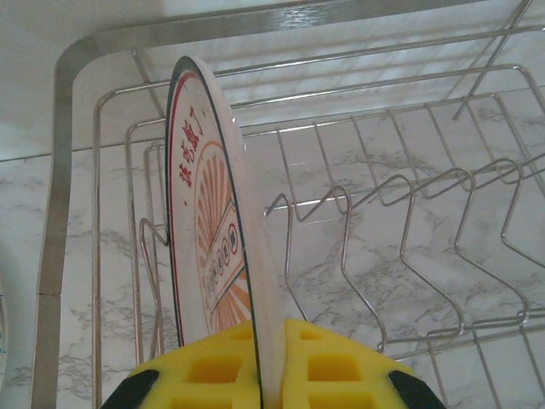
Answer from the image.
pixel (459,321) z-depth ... 23.3 centimeters
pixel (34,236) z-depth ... 25.4 centimeters
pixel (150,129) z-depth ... 26.5 centimeters
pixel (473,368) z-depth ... 22.3 centimeters
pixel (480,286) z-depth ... 24.0 centimeters
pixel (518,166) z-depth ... 27.1 centimeters
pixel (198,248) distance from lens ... 18.1 centimeters
